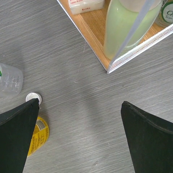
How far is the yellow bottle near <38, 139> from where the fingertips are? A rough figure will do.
15 centimetres
